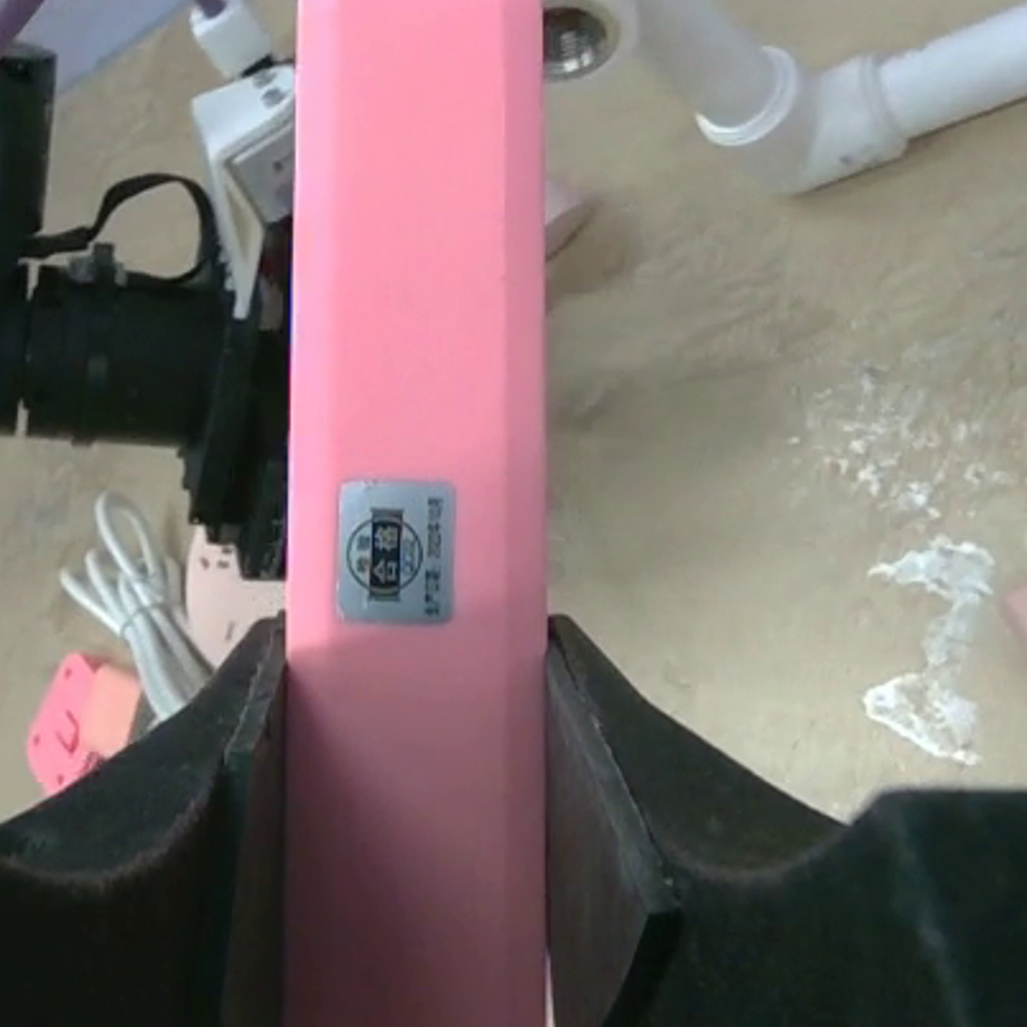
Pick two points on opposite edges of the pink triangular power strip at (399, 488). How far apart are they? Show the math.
Actual size ≈ 2.8 cm
Endpoints: (289, 488), (546, 488)
Size in the image = 546 − 289 = 257 px
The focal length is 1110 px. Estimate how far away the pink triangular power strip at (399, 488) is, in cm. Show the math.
Depth = focal length × actual size ÷ size in the image = 1110 × 2.8 ÷ 257 = 12.1 cm
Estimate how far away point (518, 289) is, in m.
0.12
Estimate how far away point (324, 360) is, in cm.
12.3
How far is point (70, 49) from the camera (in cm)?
84.6
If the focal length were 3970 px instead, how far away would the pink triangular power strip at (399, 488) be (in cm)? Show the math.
Depth = focal length × actual size ÷ size in the image = 3970 × 2.8 ÷ 257 = 43.3 cm
